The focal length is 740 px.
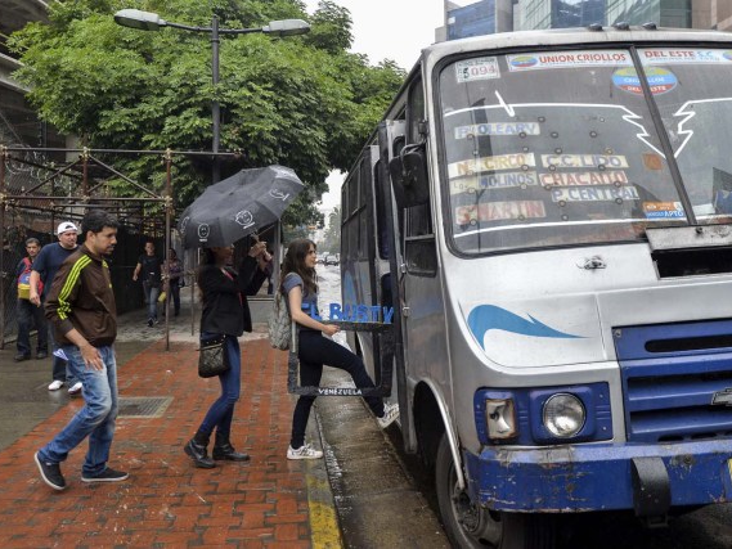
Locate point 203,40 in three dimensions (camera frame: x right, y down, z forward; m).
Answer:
(-3.69, -5.33, 16.90)

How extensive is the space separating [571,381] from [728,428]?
2.31 feet

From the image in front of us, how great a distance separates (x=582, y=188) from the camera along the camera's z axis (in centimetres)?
359

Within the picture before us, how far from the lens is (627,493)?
2.94 m

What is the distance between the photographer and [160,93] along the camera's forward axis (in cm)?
1546

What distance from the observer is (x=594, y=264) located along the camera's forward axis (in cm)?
329

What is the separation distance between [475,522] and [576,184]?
5.83 feet

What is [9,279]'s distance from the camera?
38.6 ft

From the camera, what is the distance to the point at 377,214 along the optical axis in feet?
22.4

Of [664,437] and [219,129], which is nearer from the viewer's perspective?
[664,437]

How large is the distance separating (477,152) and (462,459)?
59.8 inches

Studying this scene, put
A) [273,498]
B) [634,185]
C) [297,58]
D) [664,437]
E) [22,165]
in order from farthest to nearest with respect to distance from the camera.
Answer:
[297,58]
[22,165]
[273,498]
[634,185]
[664,437]

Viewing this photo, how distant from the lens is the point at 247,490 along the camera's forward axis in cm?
501

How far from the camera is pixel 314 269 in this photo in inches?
222

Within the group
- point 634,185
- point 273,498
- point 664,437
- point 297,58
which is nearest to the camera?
point 664,437

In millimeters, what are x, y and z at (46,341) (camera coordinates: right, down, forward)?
(-4596, 964, 10752)

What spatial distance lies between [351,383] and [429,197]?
231 inches

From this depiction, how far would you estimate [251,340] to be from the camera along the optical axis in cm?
1362

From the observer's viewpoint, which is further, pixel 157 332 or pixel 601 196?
pixel 157 332

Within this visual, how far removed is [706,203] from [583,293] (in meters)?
0.95

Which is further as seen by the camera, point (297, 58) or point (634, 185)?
point (297, 58)

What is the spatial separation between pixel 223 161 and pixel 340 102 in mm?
4264

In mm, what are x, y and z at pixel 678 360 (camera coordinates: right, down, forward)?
(1304, 360, 3050)
